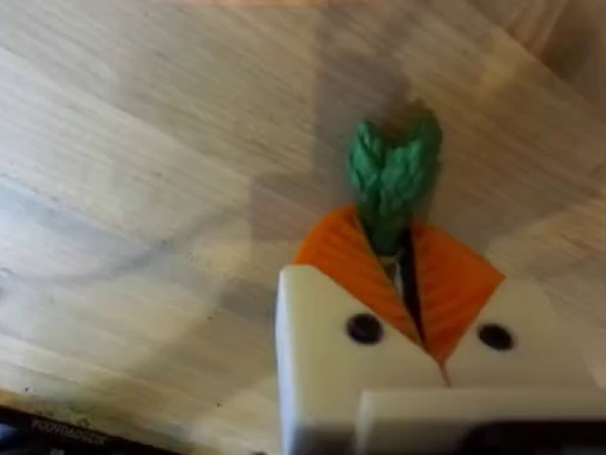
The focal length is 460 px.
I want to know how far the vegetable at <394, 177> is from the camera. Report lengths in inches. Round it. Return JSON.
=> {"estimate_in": 7}
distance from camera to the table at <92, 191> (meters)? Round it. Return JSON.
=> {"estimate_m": 0.18}
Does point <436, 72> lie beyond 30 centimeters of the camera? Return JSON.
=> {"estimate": false}
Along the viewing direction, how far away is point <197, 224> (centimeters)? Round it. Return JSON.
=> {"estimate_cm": 19}
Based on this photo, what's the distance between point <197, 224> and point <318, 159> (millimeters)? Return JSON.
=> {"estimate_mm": 58}
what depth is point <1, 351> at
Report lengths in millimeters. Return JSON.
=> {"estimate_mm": 215}
